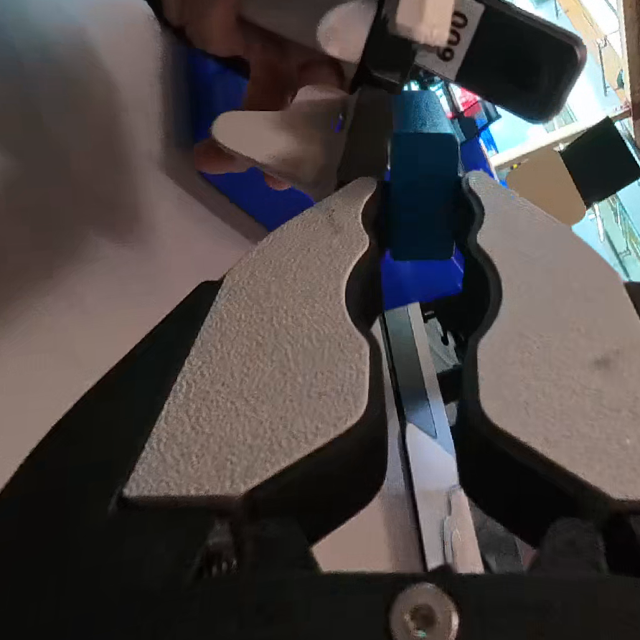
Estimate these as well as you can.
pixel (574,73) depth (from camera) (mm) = 232
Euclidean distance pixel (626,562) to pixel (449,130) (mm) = 89
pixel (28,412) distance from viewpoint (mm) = 211
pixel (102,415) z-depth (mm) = 82
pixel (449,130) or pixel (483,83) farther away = pixel (483,83)
